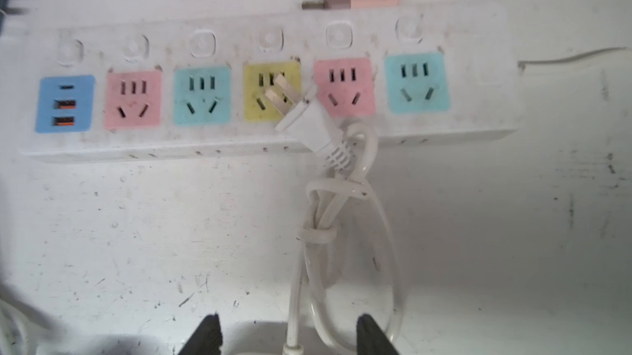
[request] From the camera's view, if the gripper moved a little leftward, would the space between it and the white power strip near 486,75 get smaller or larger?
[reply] larger
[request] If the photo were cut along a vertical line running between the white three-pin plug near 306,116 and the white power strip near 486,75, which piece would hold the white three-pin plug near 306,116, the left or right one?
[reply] left
